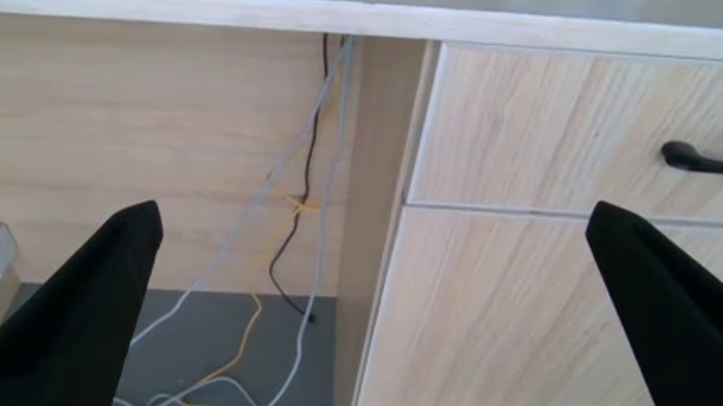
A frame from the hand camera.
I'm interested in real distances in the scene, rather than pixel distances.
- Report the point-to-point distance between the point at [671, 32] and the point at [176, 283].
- approximately 125.7 cm
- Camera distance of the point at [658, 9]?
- approximately 32.6 cm
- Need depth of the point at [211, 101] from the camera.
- approximately 100.4 cm
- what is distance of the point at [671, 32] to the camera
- approximately 32.0 cm
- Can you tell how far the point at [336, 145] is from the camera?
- approximately 105.5 cm
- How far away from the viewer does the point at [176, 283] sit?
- approximately 136.7 cm
